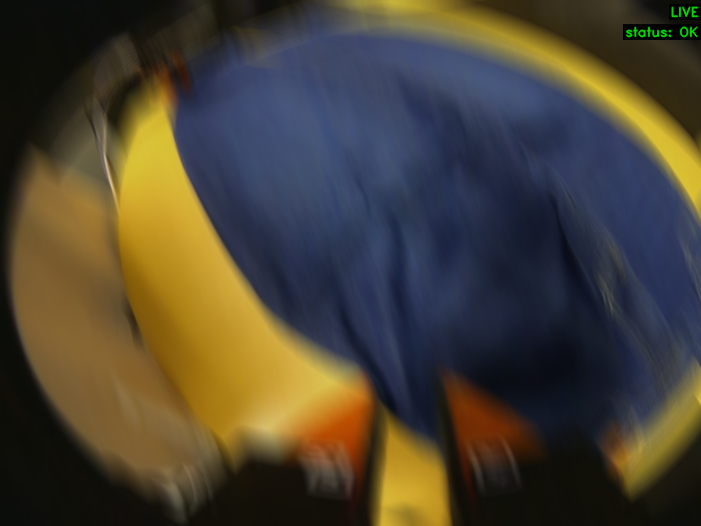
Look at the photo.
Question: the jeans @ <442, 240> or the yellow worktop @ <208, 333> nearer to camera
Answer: jeans

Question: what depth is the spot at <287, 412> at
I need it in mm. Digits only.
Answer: 178

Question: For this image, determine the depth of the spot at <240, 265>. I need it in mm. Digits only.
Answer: 187

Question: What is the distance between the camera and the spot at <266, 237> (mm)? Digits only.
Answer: 190

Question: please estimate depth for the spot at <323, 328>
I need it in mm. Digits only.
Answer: 162

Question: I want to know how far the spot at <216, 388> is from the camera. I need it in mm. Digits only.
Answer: 196

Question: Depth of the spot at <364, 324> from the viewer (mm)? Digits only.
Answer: 157

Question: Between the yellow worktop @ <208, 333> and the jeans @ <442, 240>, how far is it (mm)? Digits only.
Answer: 208

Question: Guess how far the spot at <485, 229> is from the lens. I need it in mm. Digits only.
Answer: 159

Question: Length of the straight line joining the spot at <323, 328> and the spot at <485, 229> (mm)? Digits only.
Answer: 128

